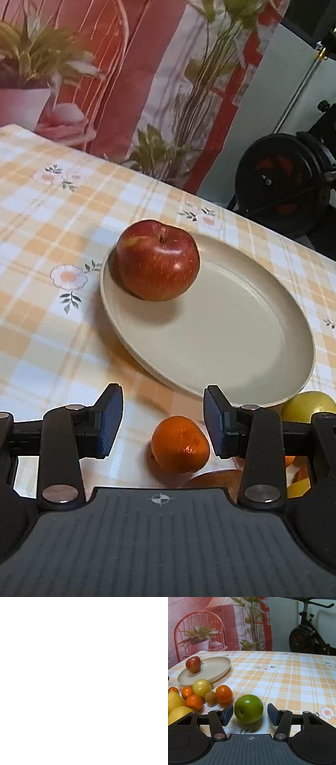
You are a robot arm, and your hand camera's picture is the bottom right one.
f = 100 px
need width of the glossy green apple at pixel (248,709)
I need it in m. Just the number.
0.039
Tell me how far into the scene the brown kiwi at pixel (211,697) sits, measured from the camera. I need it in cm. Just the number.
20.2
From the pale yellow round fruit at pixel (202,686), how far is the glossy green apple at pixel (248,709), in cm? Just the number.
13.7
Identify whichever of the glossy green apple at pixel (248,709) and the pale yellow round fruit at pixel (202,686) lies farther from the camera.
pale yellow round fruit
